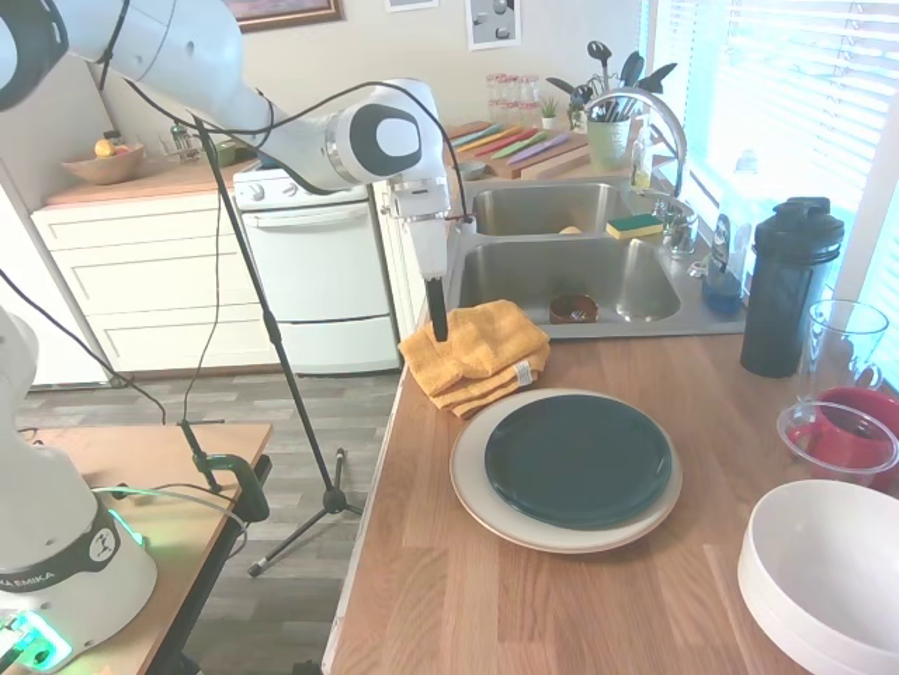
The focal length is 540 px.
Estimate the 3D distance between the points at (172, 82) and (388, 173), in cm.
25.3
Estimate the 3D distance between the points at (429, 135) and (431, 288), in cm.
20.3
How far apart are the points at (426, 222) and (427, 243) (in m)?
0.03
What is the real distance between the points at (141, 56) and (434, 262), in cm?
36.9
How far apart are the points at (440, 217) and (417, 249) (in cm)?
5.2
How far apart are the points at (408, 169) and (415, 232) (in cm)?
8.2
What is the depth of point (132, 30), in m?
0.46
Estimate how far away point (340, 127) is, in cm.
65.5
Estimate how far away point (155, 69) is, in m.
0.49
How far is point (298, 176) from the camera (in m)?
0.73
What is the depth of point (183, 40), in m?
0.48
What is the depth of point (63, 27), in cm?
41.6
